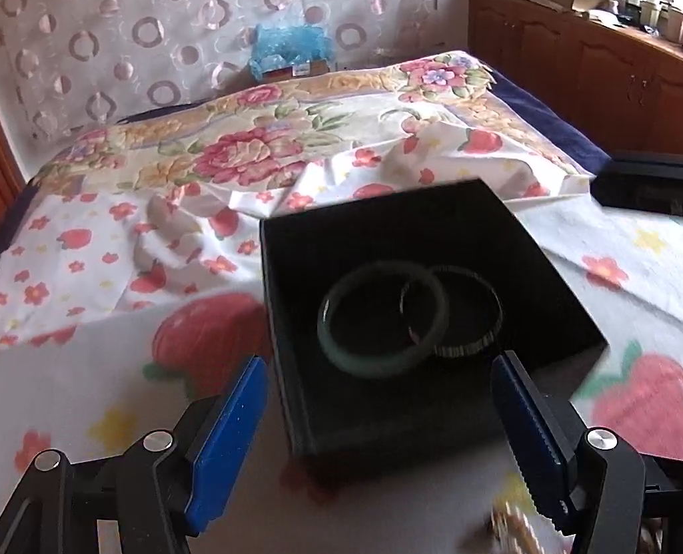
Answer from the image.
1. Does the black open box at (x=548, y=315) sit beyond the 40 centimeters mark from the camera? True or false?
false
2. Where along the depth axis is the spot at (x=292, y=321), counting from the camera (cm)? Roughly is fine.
About 23 centimeters from the camera.
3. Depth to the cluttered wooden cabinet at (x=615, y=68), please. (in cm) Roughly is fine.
110 centimeters from the camera.
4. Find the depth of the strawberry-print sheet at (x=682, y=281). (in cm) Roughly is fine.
Approximately 22 centimeters.
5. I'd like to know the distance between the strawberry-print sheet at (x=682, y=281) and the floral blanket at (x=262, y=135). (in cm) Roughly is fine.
Best guess: 100 centimeters.
